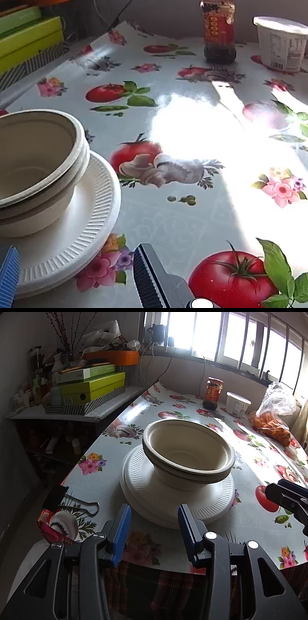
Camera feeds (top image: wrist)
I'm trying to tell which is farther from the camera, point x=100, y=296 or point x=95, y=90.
point x=95, y=90

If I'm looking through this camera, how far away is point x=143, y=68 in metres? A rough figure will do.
0.53 metres

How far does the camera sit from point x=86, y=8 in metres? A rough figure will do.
0.77 metres

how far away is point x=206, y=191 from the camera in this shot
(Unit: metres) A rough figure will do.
0.26 metres

